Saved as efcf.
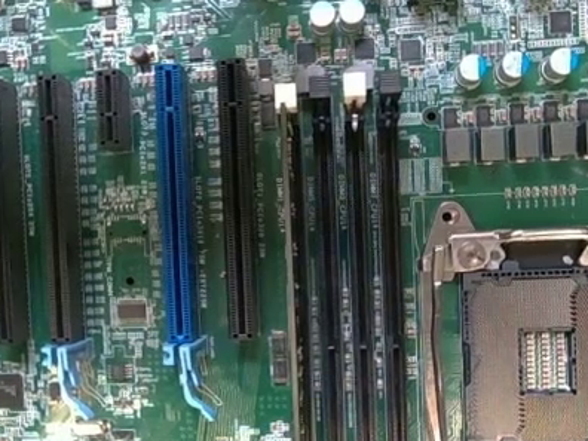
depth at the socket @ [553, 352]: 19 centimeters.
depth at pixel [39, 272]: 20 centimeters.
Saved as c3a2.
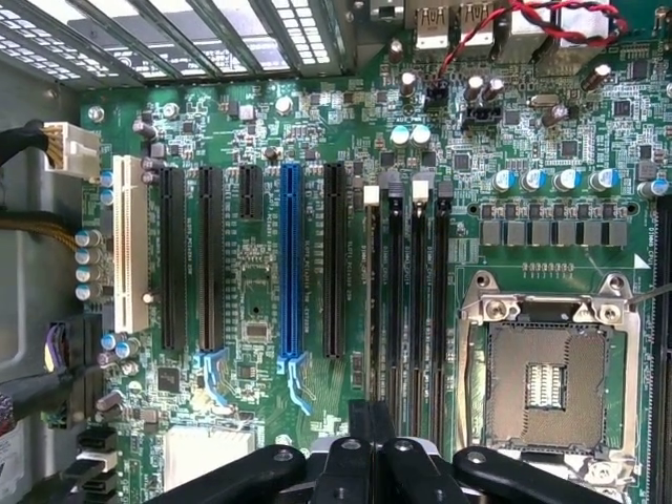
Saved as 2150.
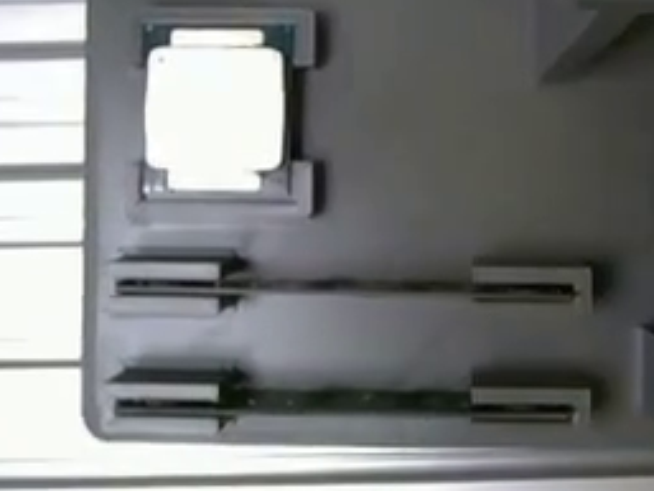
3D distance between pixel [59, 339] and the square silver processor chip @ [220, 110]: 10 centimeters.
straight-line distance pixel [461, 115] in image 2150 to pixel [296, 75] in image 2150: 5 centimeters.
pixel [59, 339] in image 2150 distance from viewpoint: 34 centimeters.
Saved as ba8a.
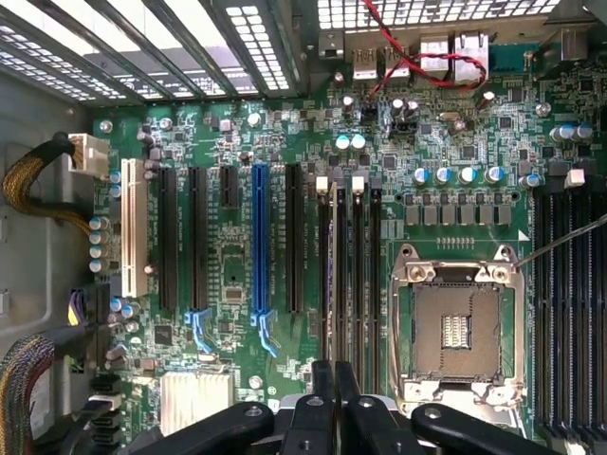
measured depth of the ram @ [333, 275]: 22 centimeters.
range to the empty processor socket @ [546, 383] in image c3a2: 19 centimeters.
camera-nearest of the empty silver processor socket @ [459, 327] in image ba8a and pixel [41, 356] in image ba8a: Pixel [41, 356] in image ba8a.
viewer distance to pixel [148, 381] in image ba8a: 24 centimeters.
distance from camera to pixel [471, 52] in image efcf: 19 centimeters.
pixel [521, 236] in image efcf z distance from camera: 19 centimeters.
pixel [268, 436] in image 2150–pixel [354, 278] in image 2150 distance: 6 centimeters.
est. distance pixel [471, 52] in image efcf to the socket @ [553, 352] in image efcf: 10 centimeters.
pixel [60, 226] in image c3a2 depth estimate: 21 centimeters.
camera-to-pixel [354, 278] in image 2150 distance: 32 centimeters.
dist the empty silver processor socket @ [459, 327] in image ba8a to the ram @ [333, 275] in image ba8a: 8 centimeters.
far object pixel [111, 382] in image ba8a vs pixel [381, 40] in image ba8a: Pixel [111, 382] in image ba8a.
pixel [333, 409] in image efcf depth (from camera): 19 centimeters.
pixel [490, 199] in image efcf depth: 19 centimeters.
